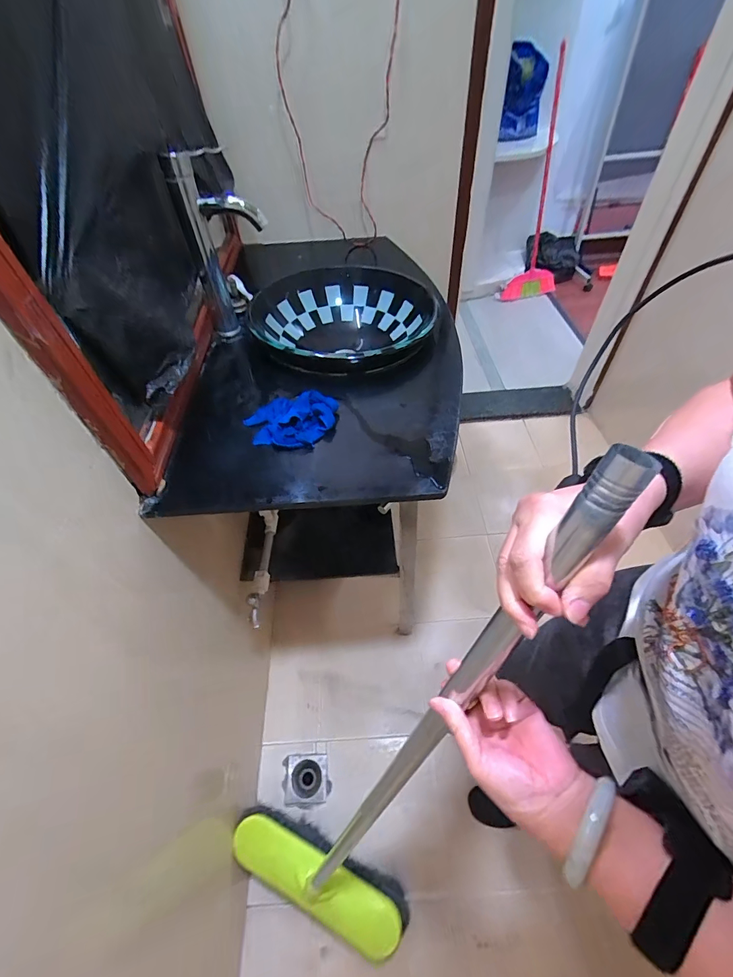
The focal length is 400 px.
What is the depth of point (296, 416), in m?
0.65
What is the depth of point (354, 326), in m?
0.84
